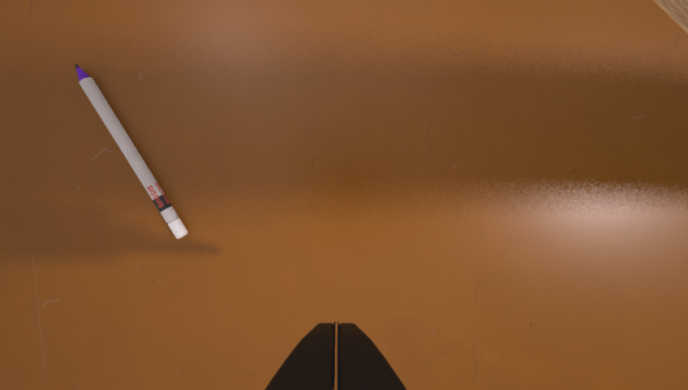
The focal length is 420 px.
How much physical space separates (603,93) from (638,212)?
0.263 feet

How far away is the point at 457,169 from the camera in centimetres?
26.6

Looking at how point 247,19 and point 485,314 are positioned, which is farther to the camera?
point 485,314

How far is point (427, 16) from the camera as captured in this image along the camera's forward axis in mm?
253

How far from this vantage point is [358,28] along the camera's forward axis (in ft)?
0.832

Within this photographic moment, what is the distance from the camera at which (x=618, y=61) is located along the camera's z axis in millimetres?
256

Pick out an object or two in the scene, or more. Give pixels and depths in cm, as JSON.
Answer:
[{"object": "pen", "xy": [131, 153], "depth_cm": 25.6}]

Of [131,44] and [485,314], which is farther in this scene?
[485,314]

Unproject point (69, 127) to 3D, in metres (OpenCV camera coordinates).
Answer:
(-0.172, -0.043, 0.262)

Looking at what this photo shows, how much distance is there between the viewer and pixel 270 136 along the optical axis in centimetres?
26.3

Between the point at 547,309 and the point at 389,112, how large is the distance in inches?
6.59

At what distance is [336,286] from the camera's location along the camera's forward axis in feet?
0.906

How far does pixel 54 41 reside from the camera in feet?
0.836

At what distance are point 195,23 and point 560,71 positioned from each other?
0.225 m

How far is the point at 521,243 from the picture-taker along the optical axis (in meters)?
0.272

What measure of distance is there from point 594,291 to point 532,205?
72 mm

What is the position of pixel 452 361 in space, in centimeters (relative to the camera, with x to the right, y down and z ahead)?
(7.4, 11.3, 28.4)
